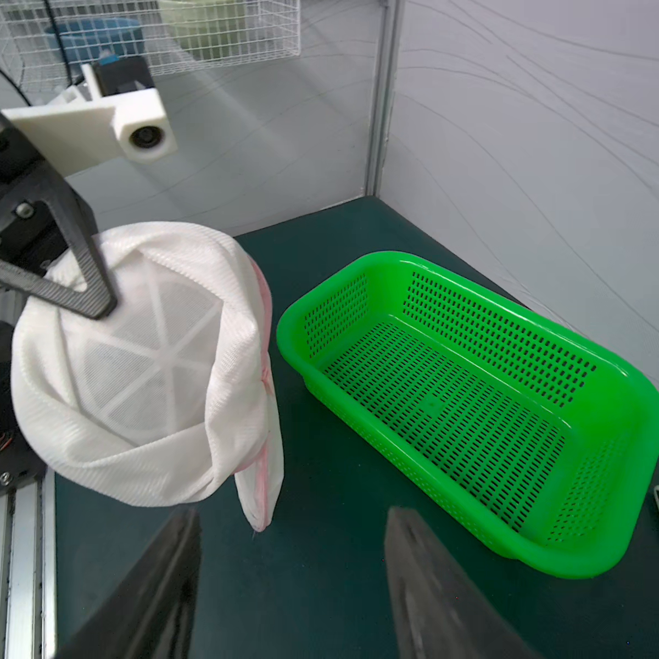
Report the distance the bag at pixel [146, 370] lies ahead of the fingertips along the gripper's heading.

3 inches

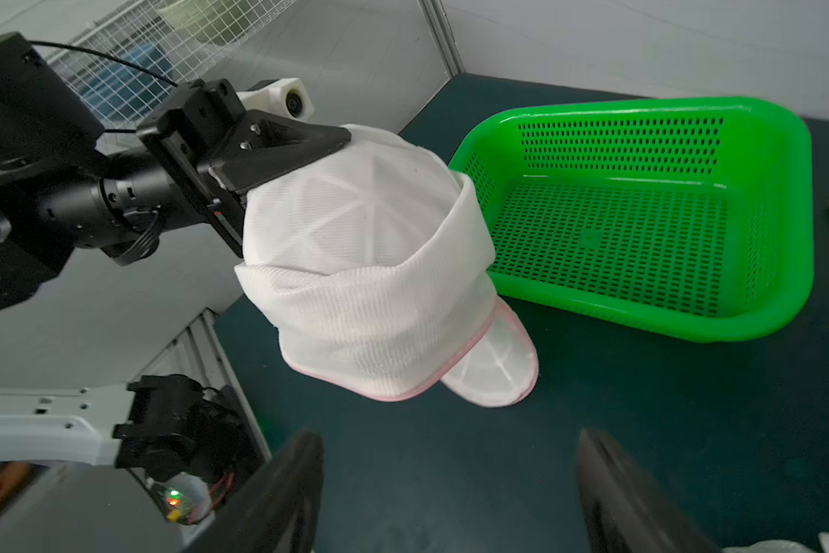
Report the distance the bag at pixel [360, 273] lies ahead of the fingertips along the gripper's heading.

4 inches

